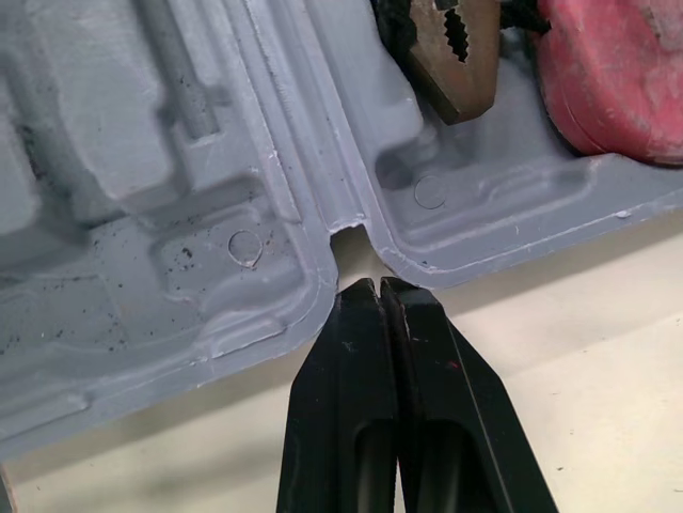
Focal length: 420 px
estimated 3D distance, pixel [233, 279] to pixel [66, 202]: 4 cm
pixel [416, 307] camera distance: 8 cm
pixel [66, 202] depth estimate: 10 cm
